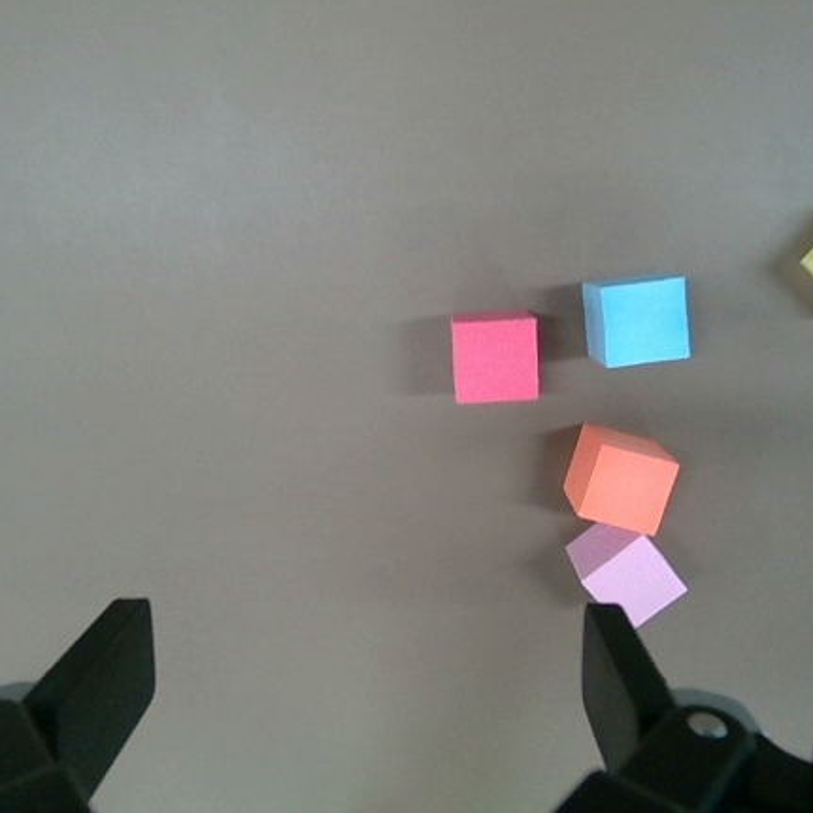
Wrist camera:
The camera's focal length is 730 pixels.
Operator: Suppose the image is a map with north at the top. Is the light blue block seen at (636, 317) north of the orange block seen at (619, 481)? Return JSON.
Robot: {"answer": "yes"}
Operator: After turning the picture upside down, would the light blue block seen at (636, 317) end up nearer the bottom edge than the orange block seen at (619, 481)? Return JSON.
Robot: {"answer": "yes"}
